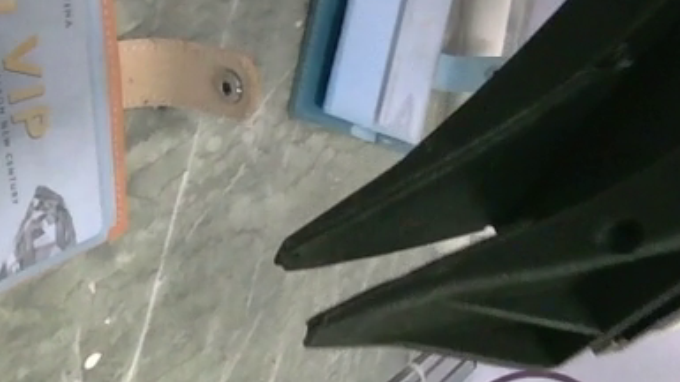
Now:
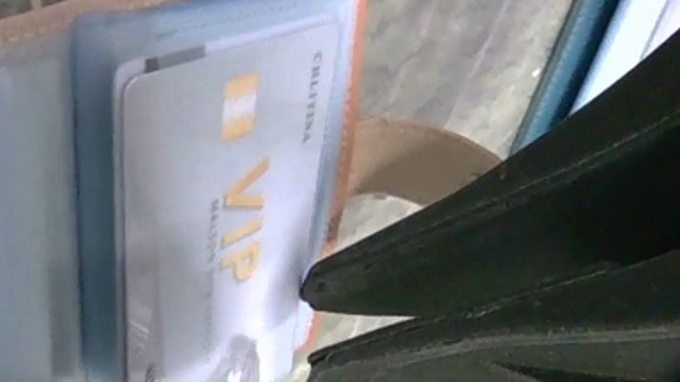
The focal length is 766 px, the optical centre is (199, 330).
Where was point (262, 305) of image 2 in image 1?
[61, 163]
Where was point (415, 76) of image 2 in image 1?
[174, 10]
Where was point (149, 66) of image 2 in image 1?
out of view
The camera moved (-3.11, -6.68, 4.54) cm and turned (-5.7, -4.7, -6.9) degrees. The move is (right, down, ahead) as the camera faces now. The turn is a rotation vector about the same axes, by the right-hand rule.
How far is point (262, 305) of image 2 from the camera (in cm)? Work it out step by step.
Same point in image 1: (61, 163)
Lens distortion: small
Without the rotation = (61, 163) rotated by (5.7, 4.7, 6.9) degrees = (148, 71)
Disparity in y = 71 - 305 = -234 px
Pixels from centre = 71 - 330 = -259 px
Depth = (focal length × move down - pixels from centre × move ahead) / disparity = (766 × (-6.68) - (-259) × 4.54) / (-234) = (-5116.88 - (-1175.86)) / (-234) = -3941.02 / (-234) = 16.8 cm
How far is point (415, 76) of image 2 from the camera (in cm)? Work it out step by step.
Same point in image 1: (174, 10)
Lens distortion: small
Without the rotation = (174, 10) rotated by (5.7, 4.7, 6.9) degrees = (282, -81)
Disparity in y = -81 - 76 = -157 px
Pixels from centre = -81 - 330 = -411 px
Depth = (focal length × move down - pixels from centre × move ahead) / disparity = (766 × (-6.68) - (-411) × 4.54) / (-157) = (-5116.88 - (-1865.94)) / (-157) = -3250.94 / (-157) = 20.7 cm
